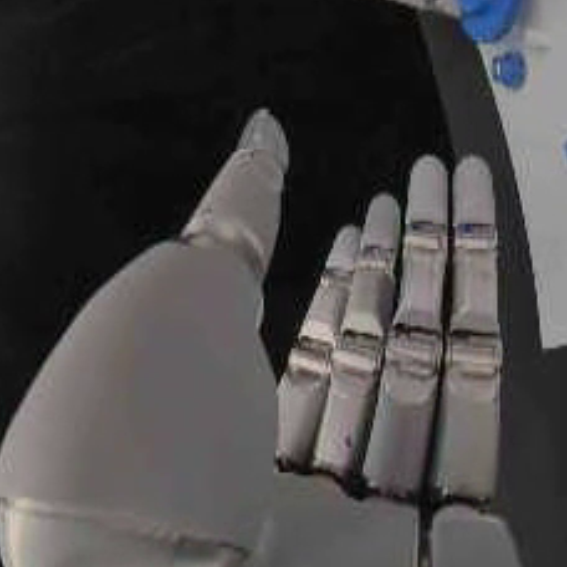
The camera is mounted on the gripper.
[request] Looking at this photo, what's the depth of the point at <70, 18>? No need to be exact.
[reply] 934 mm
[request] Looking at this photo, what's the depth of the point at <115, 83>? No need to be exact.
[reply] 825 mm
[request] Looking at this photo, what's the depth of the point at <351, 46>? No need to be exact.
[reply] 738 mm
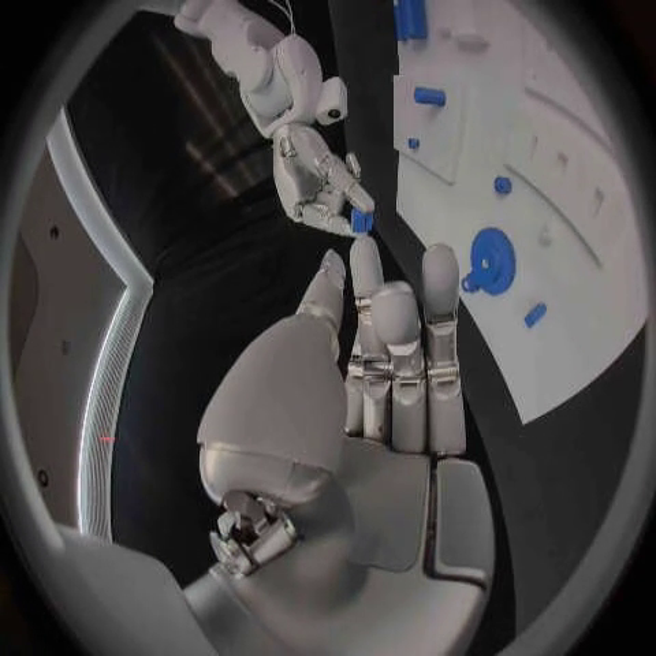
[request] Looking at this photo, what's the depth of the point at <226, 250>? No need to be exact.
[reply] 1227 mm
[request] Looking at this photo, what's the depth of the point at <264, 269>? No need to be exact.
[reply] 1013 mm
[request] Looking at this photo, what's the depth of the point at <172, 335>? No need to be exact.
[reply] 931 mm
